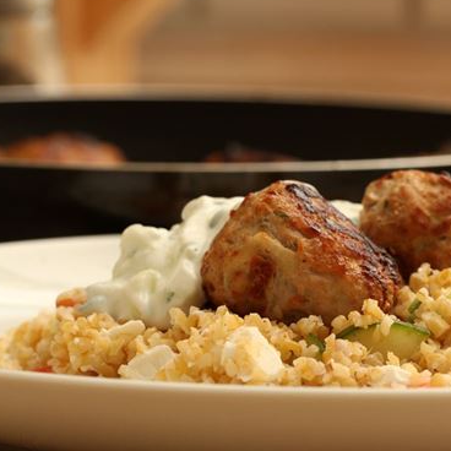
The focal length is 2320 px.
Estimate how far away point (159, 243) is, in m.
0.644
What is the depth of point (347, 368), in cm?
57.3
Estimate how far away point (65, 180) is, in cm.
77.4
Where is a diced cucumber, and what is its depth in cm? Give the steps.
Position in the image: (392, 341)
Opposite edges: (338, 336), (429, 336)
Apparent size = 429 - 338 = 91 px
Real size ≈ 2.3 cm
Depth = focal length · real size / apparent size = 2320 · 2.3 / 91 = 58.6 cm
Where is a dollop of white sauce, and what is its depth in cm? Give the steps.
Position in the image: (168, 262)
Opposite edges: (82, 311), (357, 204)
Apparent size = √((357 - 82)² + (311 - 204)²) = 295 px
Real size ≈ 8.1 cm
Depth = focal length · real size / apparent size = 2320 · 8.1 / 295 = 63.7 cm
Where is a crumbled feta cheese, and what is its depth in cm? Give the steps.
Position in the image: (251, 357)
Opposite edges: (226, 341), (278, 376)
Apparent size = √((278 - 226)² + (376 - 341)²) = 63 px
Real size ≈ 1.6 cm
Depth = focal length · real size / apparent size = 2320 · 1.6 / 63 = 58.9 cm
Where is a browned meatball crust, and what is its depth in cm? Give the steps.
Position in the image: (294, 257)
Opposite edges: (211, 248), (397, 272)
Apparent size = √((397 - 211)² + (272 - 248)²) = 188 px
Real size ≈ 4.9 cm
Depth = focal length · real size / apparent size = 2320 · 4.9 / 188 = 60.5 cm
